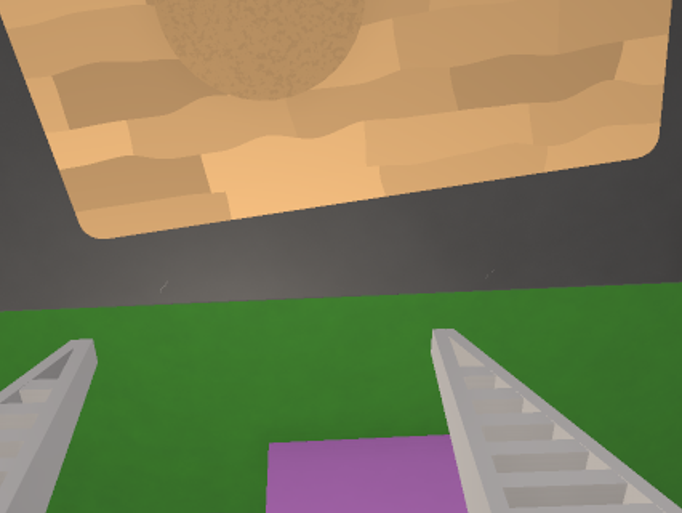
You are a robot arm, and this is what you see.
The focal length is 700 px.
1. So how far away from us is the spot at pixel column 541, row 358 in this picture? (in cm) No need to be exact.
The camera is 150 centimetres from the spot at pixel column 541, row 358.
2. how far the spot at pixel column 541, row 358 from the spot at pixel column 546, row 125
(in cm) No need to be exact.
Approximately 123 centimetres.
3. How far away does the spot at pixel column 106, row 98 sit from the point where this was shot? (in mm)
Roughly 323 millimetres.
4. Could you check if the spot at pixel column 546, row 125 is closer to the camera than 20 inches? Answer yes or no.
yes
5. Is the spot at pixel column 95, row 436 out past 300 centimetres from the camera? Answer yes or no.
no
